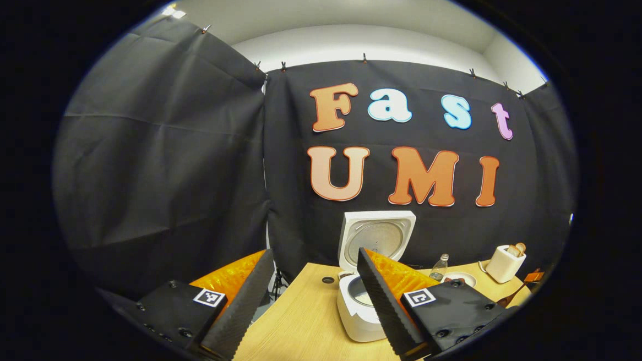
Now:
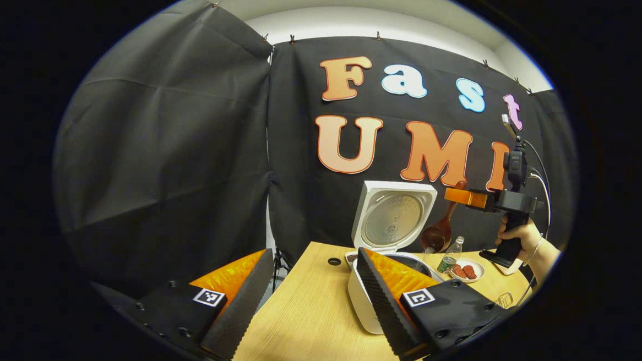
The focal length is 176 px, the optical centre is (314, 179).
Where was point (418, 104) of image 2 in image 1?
[403, 128]
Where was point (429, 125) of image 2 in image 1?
[414, 149]
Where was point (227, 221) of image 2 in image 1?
[230, 245]
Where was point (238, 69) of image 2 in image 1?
[234, 103]
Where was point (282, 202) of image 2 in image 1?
[280, 228]
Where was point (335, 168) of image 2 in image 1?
[327, 196]
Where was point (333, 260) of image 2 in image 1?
[327, 278]
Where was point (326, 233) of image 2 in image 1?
[322, 254]
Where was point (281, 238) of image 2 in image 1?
[280, 260]
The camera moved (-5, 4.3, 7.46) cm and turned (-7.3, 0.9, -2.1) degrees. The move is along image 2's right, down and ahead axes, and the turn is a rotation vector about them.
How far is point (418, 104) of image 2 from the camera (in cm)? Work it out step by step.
In image 1: (403, 128)
Lens distortion: too large to triangulate
Estimated depth: about 67.6 cm
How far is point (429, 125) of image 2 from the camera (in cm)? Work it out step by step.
In image 1: (414, 149)
Lens distortion: too large to triangulate
Estimated depth: about 66.9 cm
